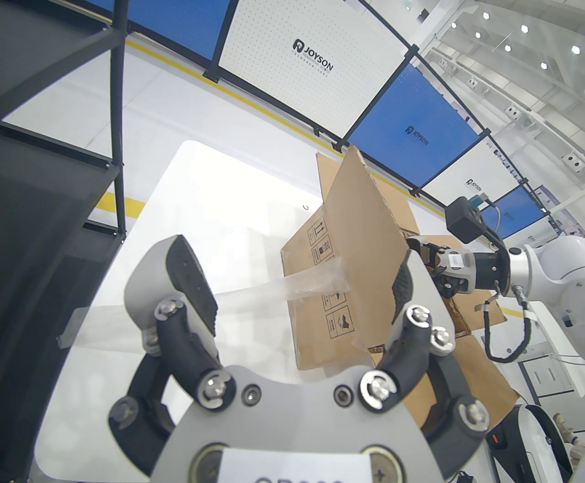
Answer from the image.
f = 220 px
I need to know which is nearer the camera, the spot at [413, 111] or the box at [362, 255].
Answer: the box at [362, 255]
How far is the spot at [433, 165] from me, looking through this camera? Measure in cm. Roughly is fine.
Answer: 280 centimeters
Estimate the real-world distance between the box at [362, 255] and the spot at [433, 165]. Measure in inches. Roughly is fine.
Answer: 127 inches
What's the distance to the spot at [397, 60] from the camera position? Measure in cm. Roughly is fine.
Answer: 189 centimeters
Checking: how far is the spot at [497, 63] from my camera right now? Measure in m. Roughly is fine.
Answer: 3.14 meters
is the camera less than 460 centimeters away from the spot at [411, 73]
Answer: yes
